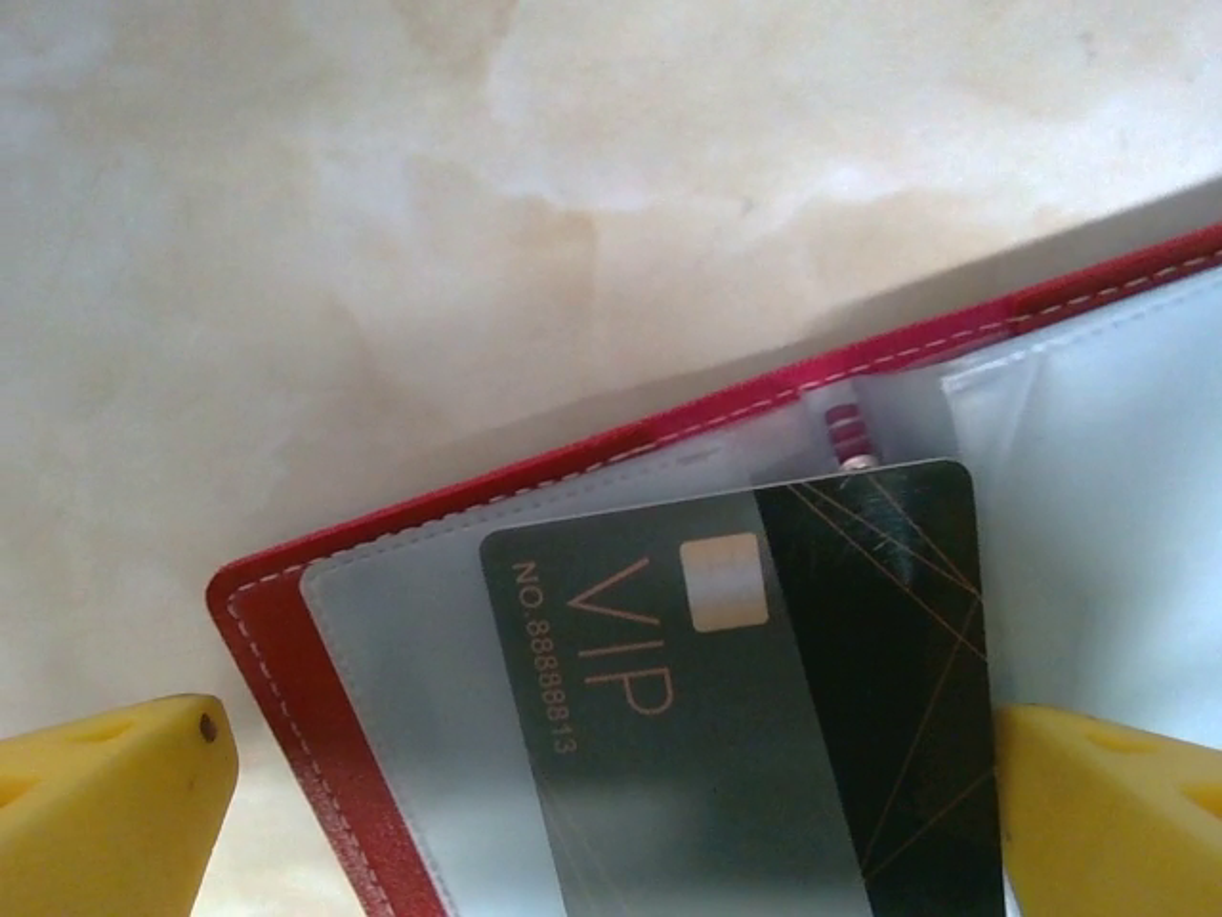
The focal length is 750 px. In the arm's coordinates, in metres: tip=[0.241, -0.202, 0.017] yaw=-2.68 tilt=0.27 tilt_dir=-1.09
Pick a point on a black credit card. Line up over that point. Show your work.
Black credit card: at (764, 726)
Where the gripper would land: (604, 739)
Error right in the picture: about 0.019 m
Error up in the picture: about 0.005 m
Picture right, in the arm's axes = (cos(yaw), sin(yaw)) = (cos(-2.68), sin(-2.68)) = (-0.895, -0.445)
Picture up, in the arm's axes = (-sin(yaw), cos(yaw)) = (0.445, -0.895)
Move = error right * picture right + error up * picture up = 0.019 * (-0.895, -0.445) + 0.005 * (0.445, -0.895) = (-0.015, -0.013) m
New position = tip + move = (0.241, -0.202) + (-0.015, -0.013) = (0.226, -0.215) m
Distance to move = sqrt((-0.015)^2 + (-0.013)^2) = 0.01985 m
Lined up before the move (within 0.02 m)? 0.01985 < 0.02, so yes
